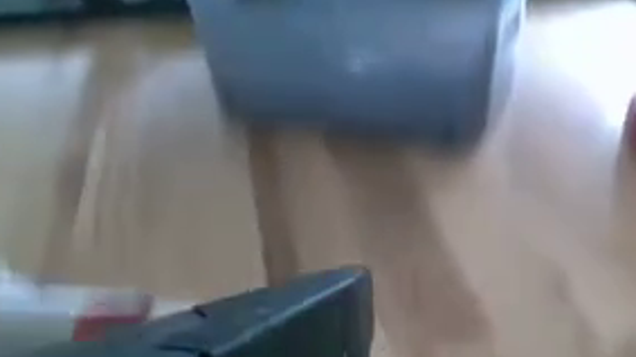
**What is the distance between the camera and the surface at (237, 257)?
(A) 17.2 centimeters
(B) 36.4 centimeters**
B

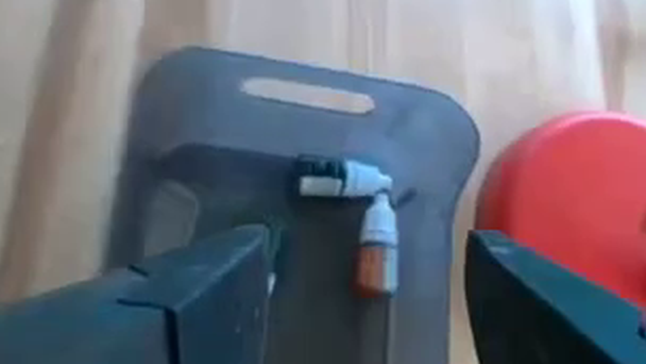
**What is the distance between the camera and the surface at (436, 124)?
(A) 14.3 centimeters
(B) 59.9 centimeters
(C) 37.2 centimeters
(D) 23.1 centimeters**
C

